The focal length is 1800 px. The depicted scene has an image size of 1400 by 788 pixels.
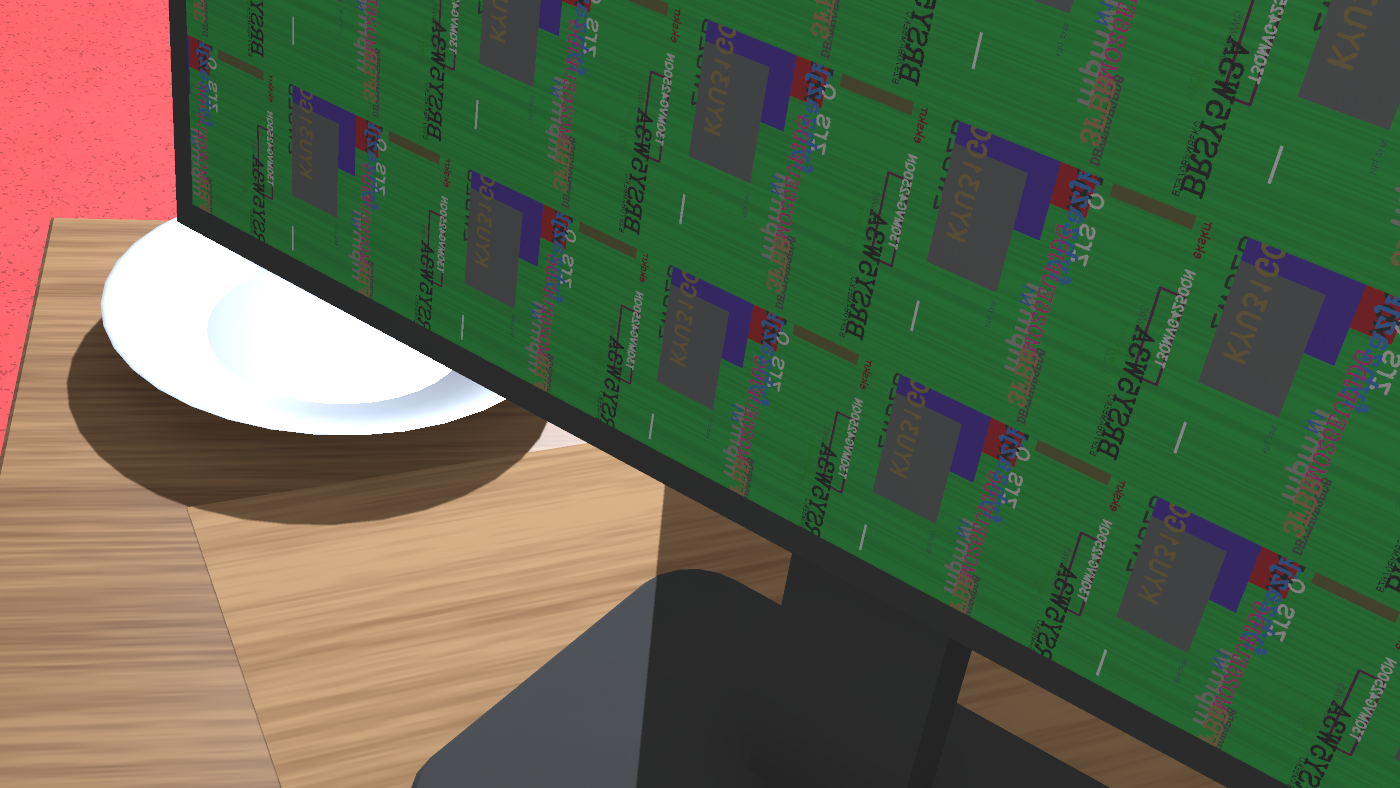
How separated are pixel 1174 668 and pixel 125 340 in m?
0.461

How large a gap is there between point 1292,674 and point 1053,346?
102 millimetres

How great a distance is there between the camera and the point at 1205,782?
640 millimetres

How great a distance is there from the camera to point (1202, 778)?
25.24 inches

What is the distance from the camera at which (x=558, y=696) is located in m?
0.619

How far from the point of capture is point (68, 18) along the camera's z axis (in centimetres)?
241.0

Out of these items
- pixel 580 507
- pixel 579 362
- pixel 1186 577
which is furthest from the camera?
pixel 580 507

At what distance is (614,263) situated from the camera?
20.80 inches

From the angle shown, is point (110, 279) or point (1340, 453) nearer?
point (1340, 453)

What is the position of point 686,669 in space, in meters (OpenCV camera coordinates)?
(-0.005, 0.097, 0.638)

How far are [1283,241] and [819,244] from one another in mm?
125

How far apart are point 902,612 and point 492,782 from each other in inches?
6.04

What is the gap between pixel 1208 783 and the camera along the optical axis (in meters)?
0.640

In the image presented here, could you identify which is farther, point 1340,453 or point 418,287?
point 418,287

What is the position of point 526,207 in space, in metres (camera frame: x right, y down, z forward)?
(-0.052, -0.056, 0.540)

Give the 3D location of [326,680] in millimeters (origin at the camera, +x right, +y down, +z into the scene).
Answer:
(-129, 99, 625)

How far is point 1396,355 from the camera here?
402 millimetres

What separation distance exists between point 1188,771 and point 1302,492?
0.796 feet

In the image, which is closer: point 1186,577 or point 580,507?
point 1186,577

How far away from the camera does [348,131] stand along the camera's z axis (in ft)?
1.874

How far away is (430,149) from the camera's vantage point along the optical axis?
0.553 m

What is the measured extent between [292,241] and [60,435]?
17.1 centimetres

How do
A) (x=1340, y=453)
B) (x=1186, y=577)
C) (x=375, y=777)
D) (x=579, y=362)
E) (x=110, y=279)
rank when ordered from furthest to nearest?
(x=110, y=279) → (x=375, y=777) → (x=579, y=362) → (x=1186, y=577) → (x=1340, y=453)
